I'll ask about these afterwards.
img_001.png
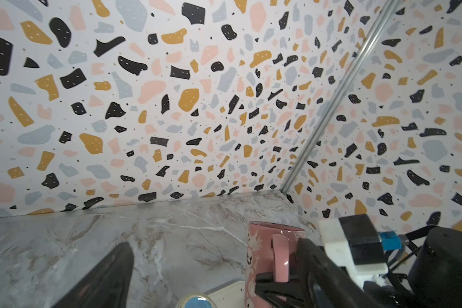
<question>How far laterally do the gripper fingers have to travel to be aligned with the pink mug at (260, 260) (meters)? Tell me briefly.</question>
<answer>From here, 0.065m right.</answer>
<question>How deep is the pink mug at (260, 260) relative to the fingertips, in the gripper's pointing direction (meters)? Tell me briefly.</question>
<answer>0.114m from the fingertips.</answer>
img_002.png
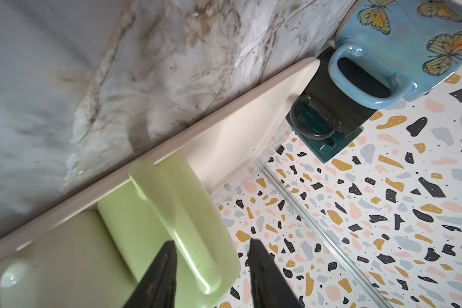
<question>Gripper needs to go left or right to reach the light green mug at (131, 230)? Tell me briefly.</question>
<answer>Easy: left.</answer>
